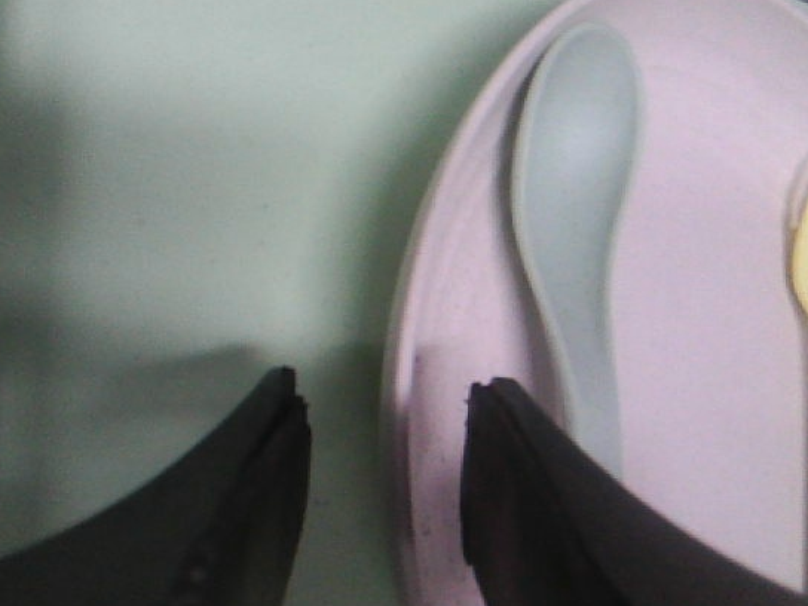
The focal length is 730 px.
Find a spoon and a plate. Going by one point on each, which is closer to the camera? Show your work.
Spoon: at (574, 156), depth ≈ 16.4 cm
Plate: at (752, 91), depth ≈ 21.0 cm
Depths: 16.4 < 21.0
Answer: spoon
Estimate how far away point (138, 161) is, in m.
0.124
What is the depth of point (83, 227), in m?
0.117
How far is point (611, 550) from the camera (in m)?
0.073
